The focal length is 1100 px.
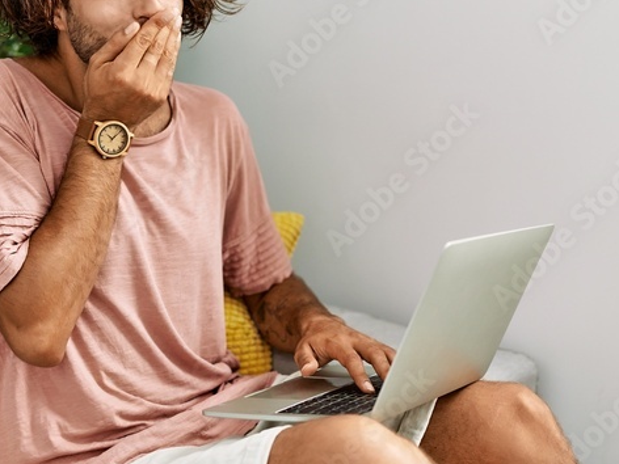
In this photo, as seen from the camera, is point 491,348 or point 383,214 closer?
point 491,348

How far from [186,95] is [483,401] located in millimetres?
655

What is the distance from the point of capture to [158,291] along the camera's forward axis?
152 cm

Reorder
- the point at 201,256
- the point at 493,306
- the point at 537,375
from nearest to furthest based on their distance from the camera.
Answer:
the point at 493,306
the point at 201,256
the point at 537,375

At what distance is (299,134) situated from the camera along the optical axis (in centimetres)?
217

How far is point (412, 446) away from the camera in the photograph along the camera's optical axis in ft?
4.16

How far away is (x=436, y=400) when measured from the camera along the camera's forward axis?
146cm

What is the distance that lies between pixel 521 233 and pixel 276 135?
974mm

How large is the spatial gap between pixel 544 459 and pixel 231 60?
3.79 ft

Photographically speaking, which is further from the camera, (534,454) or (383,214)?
(383,214)

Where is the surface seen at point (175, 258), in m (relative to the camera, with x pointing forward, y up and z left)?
(1.56, -0.04, 0.19)

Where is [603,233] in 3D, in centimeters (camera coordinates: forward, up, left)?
(181, 0, -48)

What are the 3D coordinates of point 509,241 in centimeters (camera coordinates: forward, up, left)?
(128, -1, -23)

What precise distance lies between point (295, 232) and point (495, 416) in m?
0.64

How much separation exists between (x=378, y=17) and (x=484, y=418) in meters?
0.86

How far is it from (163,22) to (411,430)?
63 centimetres

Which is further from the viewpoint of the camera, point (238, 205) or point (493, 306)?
point (238, 205)

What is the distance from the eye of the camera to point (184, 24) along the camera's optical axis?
181 cm

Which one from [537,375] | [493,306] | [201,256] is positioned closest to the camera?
[493,306]

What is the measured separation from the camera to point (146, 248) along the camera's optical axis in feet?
4.99

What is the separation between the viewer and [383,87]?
2.02m

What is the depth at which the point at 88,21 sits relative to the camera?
1.50 metres

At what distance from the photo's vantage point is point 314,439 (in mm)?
1216
